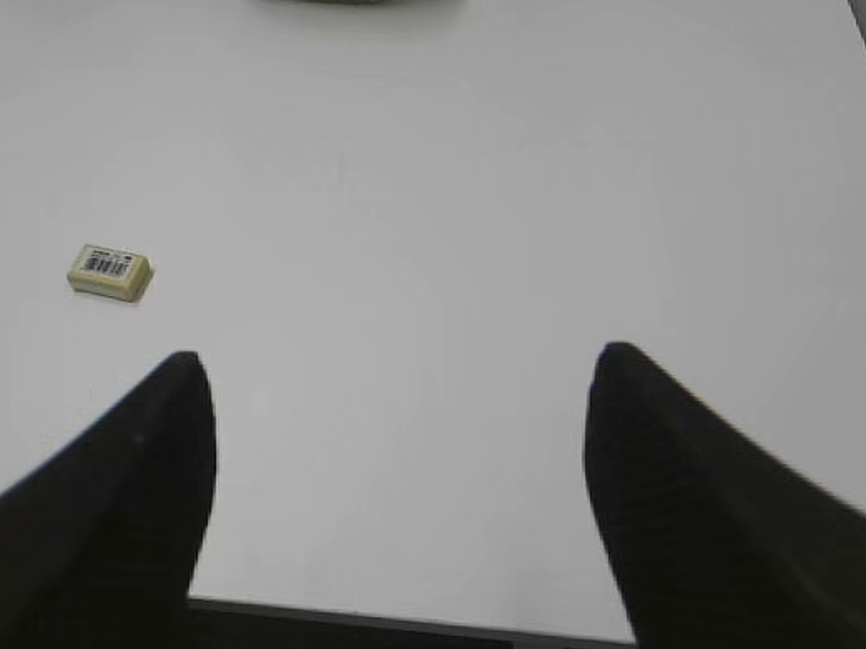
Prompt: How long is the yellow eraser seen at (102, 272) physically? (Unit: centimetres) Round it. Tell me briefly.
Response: Approximately 4 centimetres.

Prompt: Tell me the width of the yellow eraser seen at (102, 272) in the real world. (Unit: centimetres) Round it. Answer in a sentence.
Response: I'd say 2 centimetres.

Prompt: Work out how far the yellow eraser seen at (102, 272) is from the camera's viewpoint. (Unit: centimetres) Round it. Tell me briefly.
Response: Looks like 39 centimetres.

